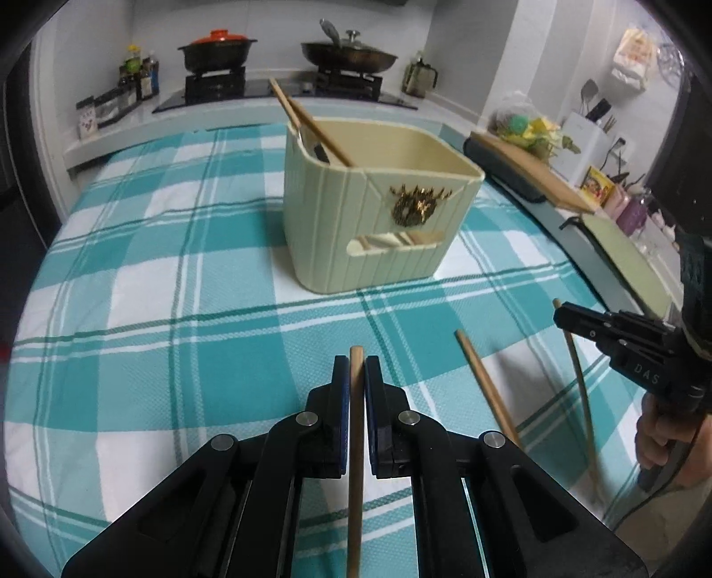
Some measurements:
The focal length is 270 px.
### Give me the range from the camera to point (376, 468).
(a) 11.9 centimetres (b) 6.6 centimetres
b

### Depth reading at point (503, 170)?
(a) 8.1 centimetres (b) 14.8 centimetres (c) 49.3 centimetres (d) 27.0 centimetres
c

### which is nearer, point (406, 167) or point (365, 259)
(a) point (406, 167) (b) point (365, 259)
b

